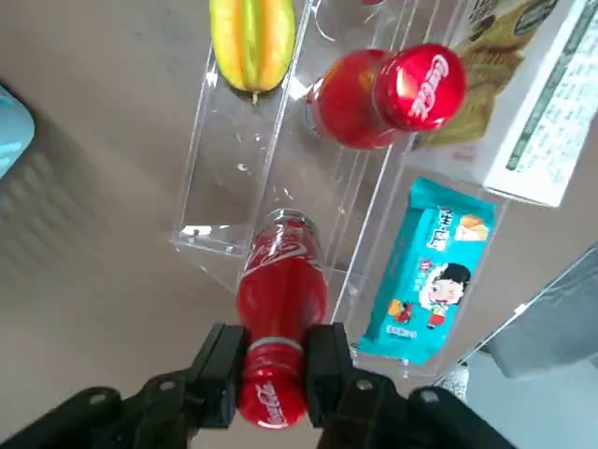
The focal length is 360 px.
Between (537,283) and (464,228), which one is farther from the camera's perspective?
(537,283)

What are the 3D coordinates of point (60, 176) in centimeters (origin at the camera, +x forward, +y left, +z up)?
(36.2, 24.4, 5.3)

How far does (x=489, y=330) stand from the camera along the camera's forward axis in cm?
45.7

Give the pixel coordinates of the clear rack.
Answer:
[225,187]

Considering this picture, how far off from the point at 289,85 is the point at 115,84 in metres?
0.17

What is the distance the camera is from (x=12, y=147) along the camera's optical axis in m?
0.31

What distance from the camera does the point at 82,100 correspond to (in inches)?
13.58

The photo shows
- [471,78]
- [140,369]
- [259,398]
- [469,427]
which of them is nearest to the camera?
[469,427]

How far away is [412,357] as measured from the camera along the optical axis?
0.24m

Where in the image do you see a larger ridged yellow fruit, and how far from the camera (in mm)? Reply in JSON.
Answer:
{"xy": [253, 38], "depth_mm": 284}

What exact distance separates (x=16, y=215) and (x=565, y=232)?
24.16 inches

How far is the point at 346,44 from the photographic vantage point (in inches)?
13.89

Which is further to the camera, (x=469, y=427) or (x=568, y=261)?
(x=568, y=261)

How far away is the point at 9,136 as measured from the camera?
0.30 meters

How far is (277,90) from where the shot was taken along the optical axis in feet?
1.18

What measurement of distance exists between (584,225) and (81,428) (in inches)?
20.62

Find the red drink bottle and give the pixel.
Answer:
[281, 285]

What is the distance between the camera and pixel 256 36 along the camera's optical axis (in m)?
0.28

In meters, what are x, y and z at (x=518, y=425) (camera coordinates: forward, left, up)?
(1.158, -0.699, -0.636)

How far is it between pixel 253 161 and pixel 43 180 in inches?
8.36
